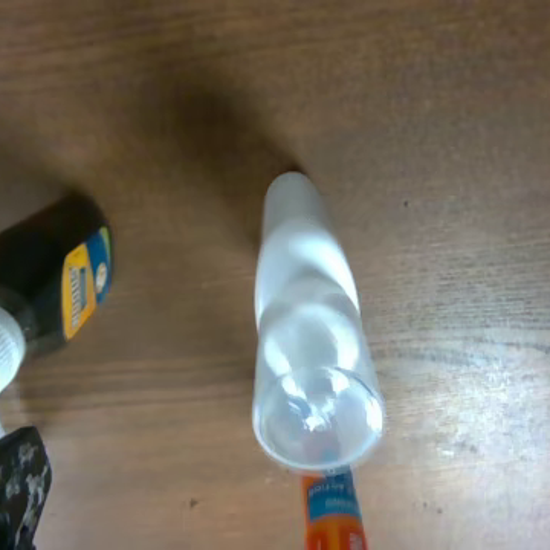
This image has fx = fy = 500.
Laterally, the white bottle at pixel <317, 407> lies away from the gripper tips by 8mm right.
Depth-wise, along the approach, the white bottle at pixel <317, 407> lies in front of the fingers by 24mm.
